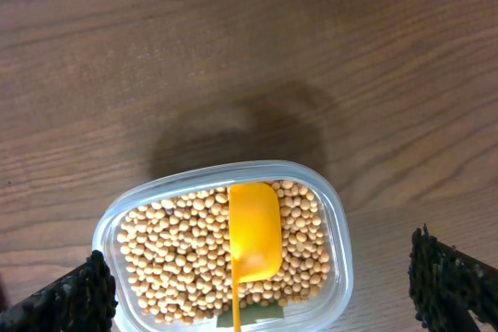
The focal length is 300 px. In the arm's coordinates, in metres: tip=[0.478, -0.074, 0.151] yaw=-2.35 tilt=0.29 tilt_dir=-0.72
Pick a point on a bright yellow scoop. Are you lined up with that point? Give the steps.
Bright yellow scoop: pixel (254, 220)
Going straight down, the gripper lands at: (253, 198)
Gap right in the picture ~ 0.001 m
Gap up in the picture ~ -0.013 m
Picture right, in the arm's axes = (cos(yaw), sin(yaw)) = (cos(-2.35), sin(-2.35)) = (-0.703, -0.711)
Picture up, in the arm's axes = (-sin(yaw), cos(yaw)) = (0.711, -0.703)
Move = gap right * picture right + gap up * picture up = 0.001 * (-0.703, -0.711) + (-0.013) * (0.711, -0.703) = (-0.010, 0.008) m
New position = tip + move = (0.478, -0.074) + (-0.010, 0.008) = (0.468, -0.066) m
Distance to move = sqrt((-0.010)**2 + 0.008**2) = 0.013 m
Lined up (within 0.02 m)? 0.013 < 0.02, so yes
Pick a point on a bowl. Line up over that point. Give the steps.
Bowl: pixel (309, 316)
Going straight down, the gripper lands at: (253, 198)
Gap right in the picture ~ 0.039 m
Gap up in the picture ~ -0.081 m
Picture right, in the arm's axes = (cos(yaw), sin(yaw)) = (cos(-2.35), sin(-2.35)) = (-0.703, -0.711)
Picture up, in the arm's axes = (-sin(yaw), cos(yaw)) = (0.711, -0.703)
Move = gap right * picture right + gap up * picture up = 0.039 * (-0.703, -0.711) + (-0.081) * (0.711, -0.703) = (-0.085, 0.029) m
New position = tip + move = (0.478, -0.074) + (-0.085, 0.029) = (0.393, -0.045) m
Distance to move = sqrt((-0.085)**2 + 0.029**2) = 0.090 m
Lined up already (within 0.02 m)? 0.090 >= 0.02, so no
